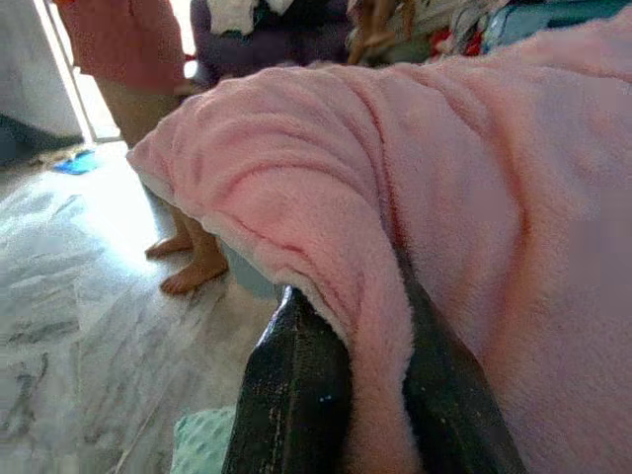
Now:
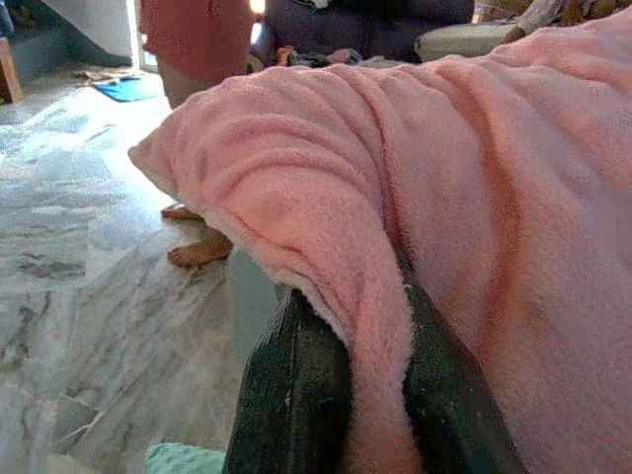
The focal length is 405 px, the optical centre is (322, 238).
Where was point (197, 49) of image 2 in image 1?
[133, 60]
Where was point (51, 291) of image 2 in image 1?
[47, 352]
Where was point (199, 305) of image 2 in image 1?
[205, 323]
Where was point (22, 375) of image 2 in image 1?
[31, 439]
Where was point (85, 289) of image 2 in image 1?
[82, 341]
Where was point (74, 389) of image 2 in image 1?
[92, 436]
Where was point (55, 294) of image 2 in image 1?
[52, 354]
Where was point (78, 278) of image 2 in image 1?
[73, 333]
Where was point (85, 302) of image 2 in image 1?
[85, 352]
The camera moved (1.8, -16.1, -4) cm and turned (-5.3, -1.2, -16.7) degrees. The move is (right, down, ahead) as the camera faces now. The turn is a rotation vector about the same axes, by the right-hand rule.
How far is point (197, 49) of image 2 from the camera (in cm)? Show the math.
In image 1: (133, 60)
Lens distortion: small
Corrected for the turn = (133, 60) rotated by (5.3, 1.2, 16.7) degrees = (201, -33)
Disparity in y = -33 − 49 = -82 px
Pixels from centre = -33 − 238 = -271 px
Depth = (focal length × move down − pixels from centre × move ahead) / disparity = (405 × (-16.1) − (-271) × (-4)) / (-82) = (-6520.5 − 1084) / (-82) = -7604.5 / (-82) = 92.7 cm
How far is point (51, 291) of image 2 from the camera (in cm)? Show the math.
In image 1: (47, 352)
Lens distortion: small
Corrected for the turn = (47, 352) rotated by (5.3, 1.2, 16.7) degrees = (47, 232)
Disparity in y = 232 − 291 = -59 px
Pixels from centre = 232 − 238 = -6 px
Depth = (focal length × move down − pixels from centre × move ahead) / disparity = (405 × (-16.1) − (-6) × (-4)) / (-59) = (-6520.5 − 24) / (-59) = -6544.5 / (-59) = 110.9 cm
